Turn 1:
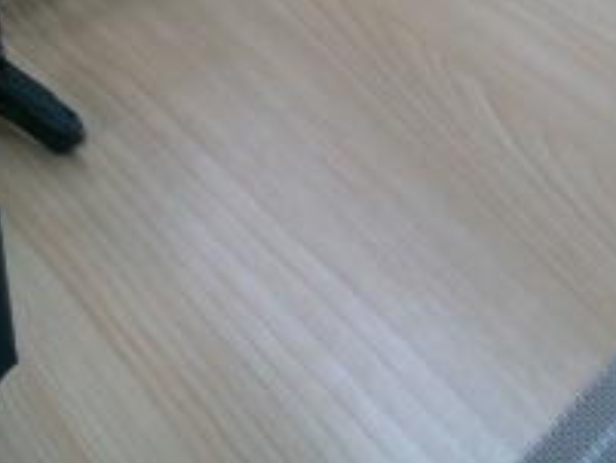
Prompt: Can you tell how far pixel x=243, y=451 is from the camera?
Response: 21.0 cm

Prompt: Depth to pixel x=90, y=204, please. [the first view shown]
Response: 25.4 cm

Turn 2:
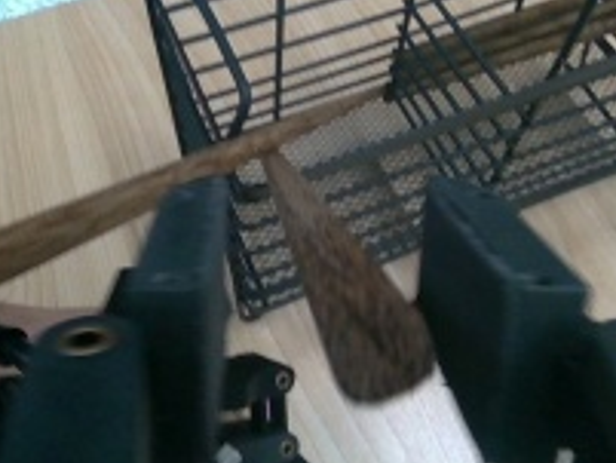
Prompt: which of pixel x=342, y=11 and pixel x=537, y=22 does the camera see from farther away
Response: pixel x=342, y=11

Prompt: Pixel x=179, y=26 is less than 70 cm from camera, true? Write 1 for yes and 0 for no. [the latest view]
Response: 1

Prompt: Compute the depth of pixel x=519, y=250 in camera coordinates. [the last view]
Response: 8.1 cm

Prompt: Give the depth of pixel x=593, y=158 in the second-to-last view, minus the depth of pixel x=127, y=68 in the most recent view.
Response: -8.7 cm

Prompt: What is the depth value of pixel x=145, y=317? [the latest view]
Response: 7.2 cm

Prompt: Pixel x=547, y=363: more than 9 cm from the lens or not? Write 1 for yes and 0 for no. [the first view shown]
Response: 1

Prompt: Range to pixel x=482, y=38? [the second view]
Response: 25.0 cm

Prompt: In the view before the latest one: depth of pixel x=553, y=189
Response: 25.3 cm

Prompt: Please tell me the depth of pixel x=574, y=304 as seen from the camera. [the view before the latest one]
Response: 23.1 cm

